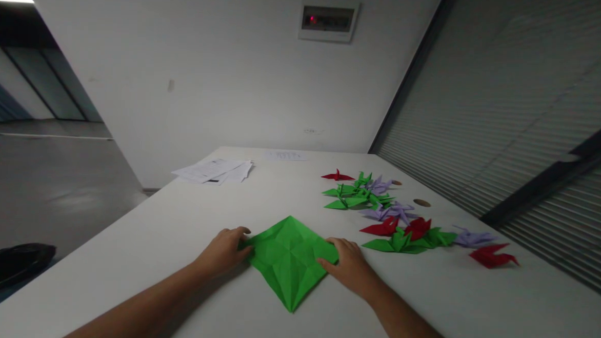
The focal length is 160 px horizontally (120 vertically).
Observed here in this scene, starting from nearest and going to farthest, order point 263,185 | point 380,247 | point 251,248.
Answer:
point 251,248
point 380,247
point 263,185

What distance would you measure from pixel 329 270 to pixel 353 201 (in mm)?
299

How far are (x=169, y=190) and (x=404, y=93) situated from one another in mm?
1465

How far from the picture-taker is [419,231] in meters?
0.51

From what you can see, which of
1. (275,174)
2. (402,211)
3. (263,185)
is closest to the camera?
(402,211)

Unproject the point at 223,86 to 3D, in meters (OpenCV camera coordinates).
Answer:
(-0.509, -0.708, 1.015)

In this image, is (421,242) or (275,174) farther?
(275,174)

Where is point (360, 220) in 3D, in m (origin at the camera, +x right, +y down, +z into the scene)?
(0.196, 0.227, 0.567)

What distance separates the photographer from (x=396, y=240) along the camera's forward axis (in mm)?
459

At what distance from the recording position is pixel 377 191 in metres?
0.73

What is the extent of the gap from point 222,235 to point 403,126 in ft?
4.23

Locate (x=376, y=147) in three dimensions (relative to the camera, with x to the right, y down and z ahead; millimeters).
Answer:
(561, -214, 1305)

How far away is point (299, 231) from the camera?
1.521ft

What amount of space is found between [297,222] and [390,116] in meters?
1.14

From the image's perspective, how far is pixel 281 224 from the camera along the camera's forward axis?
473 mm

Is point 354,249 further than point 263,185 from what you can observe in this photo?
No

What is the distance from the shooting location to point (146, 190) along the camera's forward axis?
1.35m

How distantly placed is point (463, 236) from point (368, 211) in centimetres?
25.0

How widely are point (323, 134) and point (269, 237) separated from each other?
1017 millimetres

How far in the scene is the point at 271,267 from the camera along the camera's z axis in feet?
1.17

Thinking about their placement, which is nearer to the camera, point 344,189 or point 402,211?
point 402,211

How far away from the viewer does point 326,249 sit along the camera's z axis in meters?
0.42

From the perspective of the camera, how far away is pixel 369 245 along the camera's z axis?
1.502 feet
